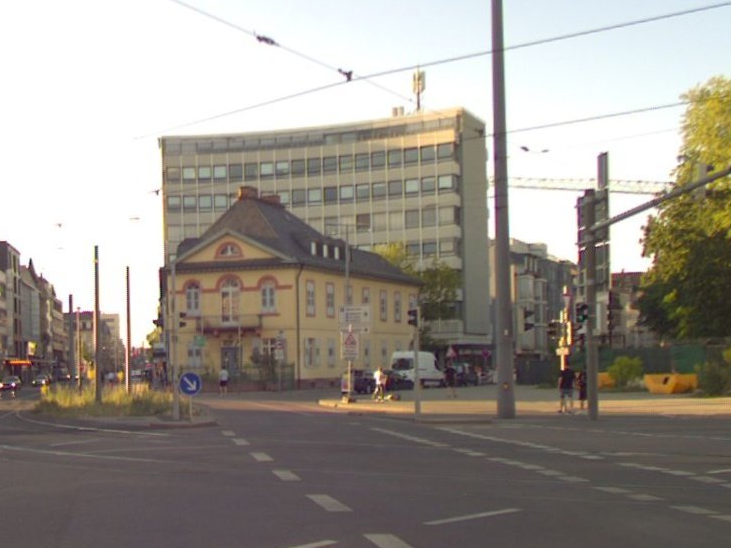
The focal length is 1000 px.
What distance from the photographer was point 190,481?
42.4ft

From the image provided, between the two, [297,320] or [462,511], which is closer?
[462,511]

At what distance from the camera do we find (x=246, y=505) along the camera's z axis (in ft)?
33.8

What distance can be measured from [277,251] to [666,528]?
214 feet

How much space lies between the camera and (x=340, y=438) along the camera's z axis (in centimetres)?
2114

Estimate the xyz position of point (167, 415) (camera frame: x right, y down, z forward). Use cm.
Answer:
(-630, 439, 3147)

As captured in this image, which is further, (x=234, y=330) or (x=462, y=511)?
(x=234, y=330)

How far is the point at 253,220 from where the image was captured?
7678 cm

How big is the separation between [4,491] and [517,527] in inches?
250

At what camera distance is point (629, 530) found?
8836mm

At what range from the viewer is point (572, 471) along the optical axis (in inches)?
551

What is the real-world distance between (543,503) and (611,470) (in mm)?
3654

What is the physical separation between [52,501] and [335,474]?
4536mm

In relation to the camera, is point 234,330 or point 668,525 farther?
point 234,330

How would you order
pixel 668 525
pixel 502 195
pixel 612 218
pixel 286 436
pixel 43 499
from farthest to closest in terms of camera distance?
pixel 502 195 → pixel 612 218 → pixel 286 436 → pixel 43 499 → pixel 668 525

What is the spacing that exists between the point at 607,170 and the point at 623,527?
21.5 metres

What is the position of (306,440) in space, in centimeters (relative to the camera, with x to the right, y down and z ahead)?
(-122, 332, 2058)

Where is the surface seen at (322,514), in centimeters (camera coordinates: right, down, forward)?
(-41, 224, 960)

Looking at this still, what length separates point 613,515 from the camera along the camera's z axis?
9.83 meters

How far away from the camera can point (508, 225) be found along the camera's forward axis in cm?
3138

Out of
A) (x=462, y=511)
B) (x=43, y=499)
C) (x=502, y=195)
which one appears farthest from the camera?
(x=502, y=195)

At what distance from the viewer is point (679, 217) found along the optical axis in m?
80.4

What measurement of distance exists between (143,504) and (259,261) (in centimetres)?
6222
